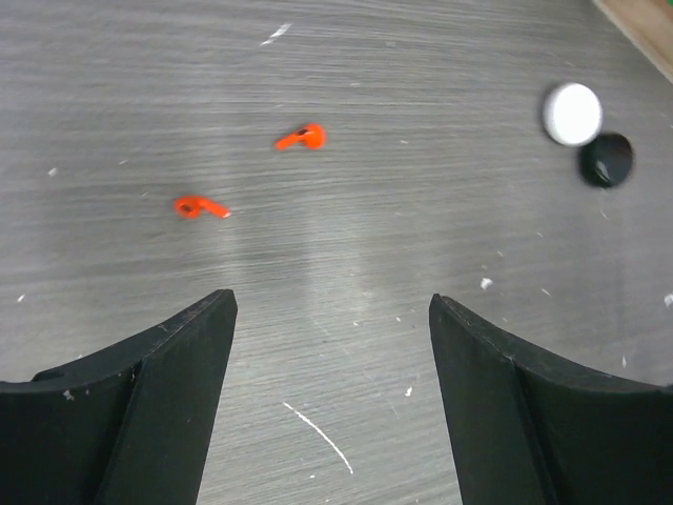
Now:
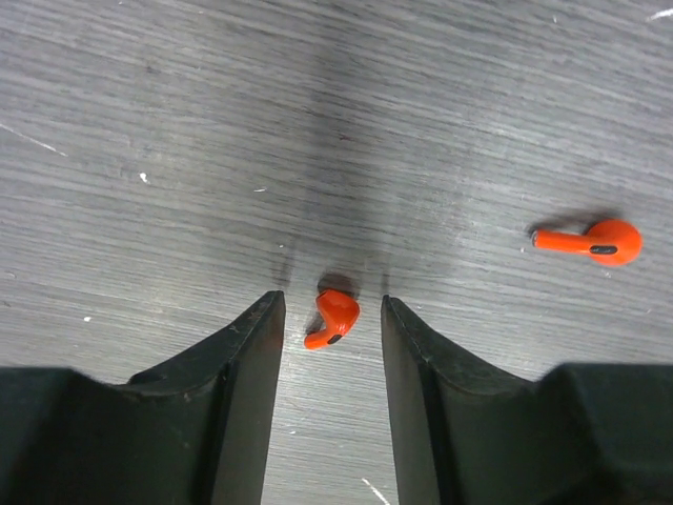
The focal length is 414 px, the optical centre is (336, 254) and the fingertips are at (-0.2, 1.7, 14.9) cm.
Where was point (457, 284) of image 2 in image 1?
[256, 189]
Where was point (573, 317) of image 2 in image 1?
[329, 190]
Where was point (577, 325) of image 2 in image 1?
[336, 196]
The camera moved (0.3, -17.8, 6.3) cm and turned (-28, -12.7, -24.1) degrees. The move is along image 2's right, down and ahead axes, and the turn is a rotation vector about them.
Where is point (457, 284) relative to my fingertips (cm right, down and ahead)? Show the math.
In image 1: (256, 189)
Lens distortion: small
With the camera's turn undone = (256, 189) rotated by (28, 12.7, 24.1) degrees = (431, -64)
Shift in y = -64 - 284 = -348 px
Pixels from centre = -64 - 254 = -318 px
Depth = (focal length · move down - pixels from centre · move ahead) / shift = (414 · (-17.8) - (-318) · 6.3) / (-348) = (-7369.2 - (-2003.4)) / (-348) = -5365.8 / (-348) = 15.4 cm
Right of the camera = (x - centre x) · depth / focal length = (457 - 336) · 15.4 / 414 = 4.5 cm
Down from the camera = (y - centre y) · depth / focal length = (284 - 254) · 15.4 / 414 = 1.1 cm
From the fingertips = (right, down, depth) - fingertips = (4.5, 1.1, 15.4) - (-0.2, 1.7, 14.9) = (4.7, -0.6, 0.5) cm
Would the fingertips close on that exact spot? maybe
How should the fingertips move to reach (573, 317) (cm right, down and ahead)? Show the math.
In image 1: (329, 190)
Lens distortion: small
With the camera's turn undone = (329, 190) rotated by (28, 12.7, 24.1) degrees = (515, -29)
Shift in y = -29 - 317 = -346 px
Pixels from centre = -29 - 254 = -283 px
Depth = (focal length · move down - pixels from centre · move ahead) / shift = (414 · (-17.8) - (-283) · 6.3) / (-346) = (-7369.2 - (-1782.9)) / (-346) = -5586.3 / (-346) = 16.1 cm
Right of the camera = (x - centre x) · depth / focal length = (573 - 336) · 16.1 / 414 = 9.2 cm
Down from the camera = (y - centre y) · depth / focal length = (317 - 254) · 16.1 / 414 = 2.5 cm
From the fingertips = (right, down, depth) - fingertips = (9.2, 2.5, 16.1) - (-0.2, 1.7, 14.9) = (9.4, 0.8, 1.2) cm
Would the fingertips close on that exact spot? no
